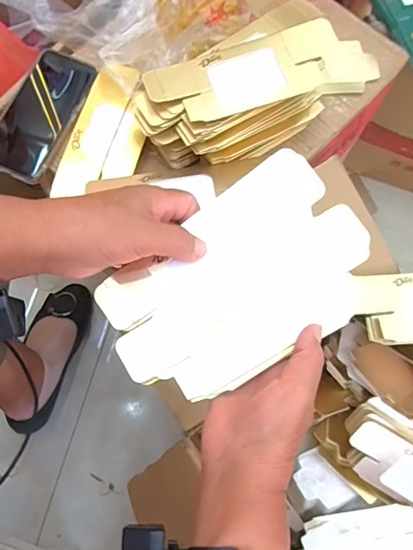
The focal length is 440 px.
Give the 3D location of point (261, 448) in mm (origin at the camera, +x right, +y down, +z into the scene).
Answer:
(36, 115, 281)

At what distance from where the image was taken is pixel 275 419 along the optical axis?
0.941 ft

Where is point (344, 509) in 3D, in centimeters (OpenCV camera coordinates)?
(18.4, 31.7, 56.9)

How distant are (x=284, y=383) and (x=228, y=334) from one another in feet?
0.239

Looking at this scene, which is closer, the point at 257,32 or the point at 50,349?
the point at 257,32

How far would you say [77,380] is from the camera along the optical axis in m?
0.729

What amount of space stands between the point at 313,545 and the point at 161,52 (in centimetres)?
61.1

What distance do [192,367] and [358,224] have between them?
181 millimetres

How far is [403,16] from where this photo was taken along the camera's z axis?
60.5 cm

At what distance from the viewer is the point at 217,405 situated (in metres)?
0.337

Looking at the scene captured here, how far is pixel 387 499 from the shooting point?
57.0cm

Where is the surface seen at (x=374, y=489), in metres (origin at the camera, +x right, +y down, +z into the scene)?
(0.225, 0.291, 0.575)

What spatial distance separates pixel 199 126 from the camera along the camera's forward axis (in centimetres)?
45.7

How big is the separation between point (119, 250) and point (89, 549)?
587 mm

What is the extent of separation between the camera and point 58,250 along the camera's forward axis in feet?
0.992

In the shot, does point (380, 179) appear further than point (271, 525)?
Yes

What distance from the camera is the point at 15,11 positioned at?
599mm

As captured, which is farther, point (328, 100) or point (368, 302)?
point (328, 100)

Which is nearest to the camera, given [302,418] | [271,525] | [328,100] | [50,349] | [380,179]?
[271,525]

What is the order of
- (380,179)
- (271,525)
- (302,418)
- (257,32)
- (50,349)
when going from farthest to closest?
(380,179) > (50,349) > (257,32) > (302,418) > (271,525)

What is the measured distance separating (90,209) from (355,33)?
0.476 metres

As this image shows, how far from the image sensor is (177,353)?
35.8 centimetres

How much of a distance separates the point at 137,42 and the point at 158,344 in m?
0.359
